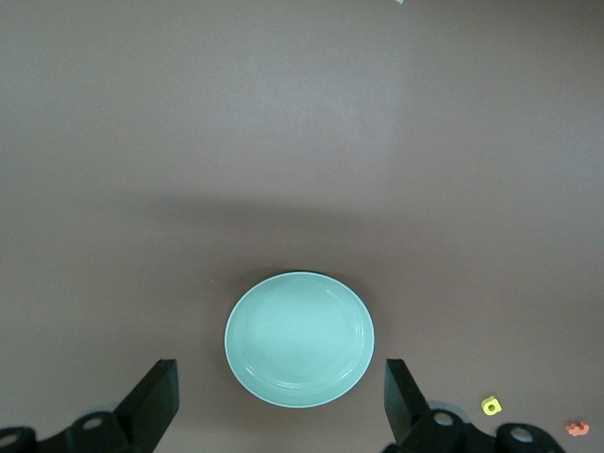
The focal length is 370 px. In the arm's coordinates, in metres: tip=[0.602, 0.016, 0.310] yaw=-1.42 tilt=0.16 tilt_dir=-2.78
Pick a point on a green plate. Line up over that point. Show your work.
Green plate: at (298, 335)
Spot straight below the gripper: (288, 219)
Error right in the image ≈ 0.009 m
Error up in the image ≈ -0.161 m
Image right, in the arm's axes = (cos(yaw), sin(yaw)) = (cos(-1.42), sin(-1.42)) = (0.150, -0.989)
Image up, in the arm's axes = (-sin(yaw), cos(yaw)) = (0.989, 0.150)
Move = error right × image right + error up × image up = 0.009 × (0.150, -0.989) + (-0.161) × (0.989, 0.150) = (-0.158, -0.033) m
Goal = tip + move = (0.602, 0.016) + (-0.158, -0.033) = (0.444, -0.017) m
Length of the move = √((-0.158)² + (-0.033)²) = 0.161 m
Lined up to begin with (within 0.02 m)? 0.161 ≥ 0.02, so no
